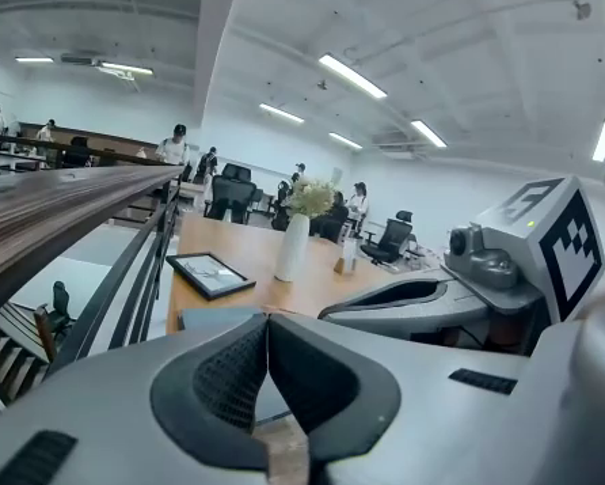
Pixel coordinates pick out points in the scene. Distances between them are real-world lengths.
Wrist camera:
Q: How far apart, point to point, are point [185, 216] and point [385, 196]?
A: Roughly 19.4 ft.
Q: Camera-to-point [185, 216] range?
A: Roughly 3.1 ft.
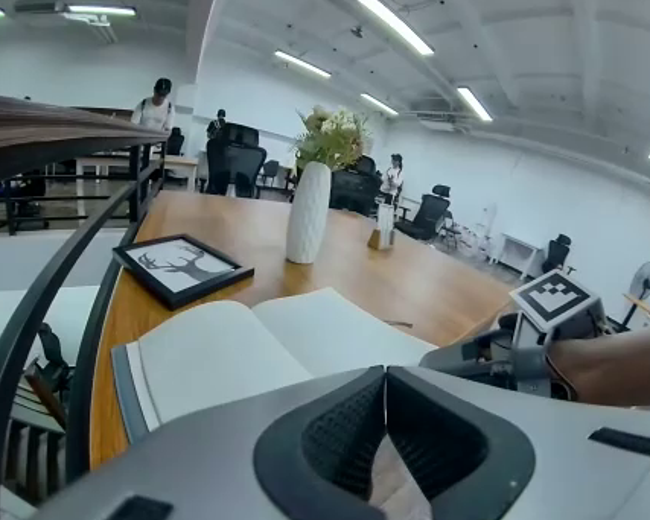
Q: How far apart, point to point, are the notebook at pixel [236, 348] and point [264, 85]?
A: Roughly 19.3 ft.
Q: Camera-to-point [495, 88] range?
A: Roughly 10.1 ft.
